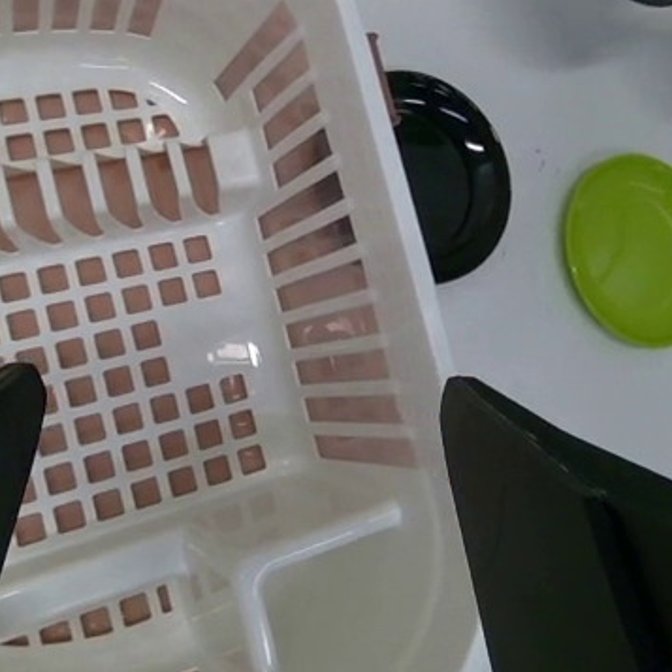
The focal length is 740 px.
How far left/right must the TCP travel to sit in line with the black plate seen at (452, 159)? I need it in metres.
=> right 0.134 m
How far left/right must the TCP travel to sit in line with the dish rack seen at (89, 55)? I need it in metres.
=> left 0.102 m
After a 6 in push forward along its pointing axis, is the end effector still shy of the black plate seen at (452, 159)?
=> yes
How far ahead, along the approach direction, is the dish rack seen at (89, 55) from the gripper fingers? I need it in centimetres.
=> 30.8 cm
